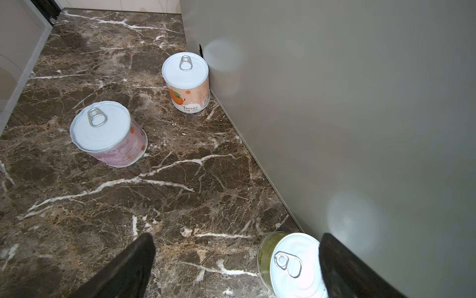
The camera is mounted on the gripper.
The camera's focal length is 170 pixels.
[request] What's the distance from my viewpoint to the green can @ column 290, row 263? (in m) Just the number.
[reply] 0.188
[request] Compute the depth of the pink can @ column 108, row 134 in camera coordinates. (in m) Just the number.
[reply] 0.224
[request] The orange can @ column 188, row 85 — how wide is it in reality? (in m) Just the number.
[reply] 0.067
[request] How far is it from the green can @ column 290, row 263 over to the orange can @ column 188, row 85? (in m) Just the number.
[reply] 0.268
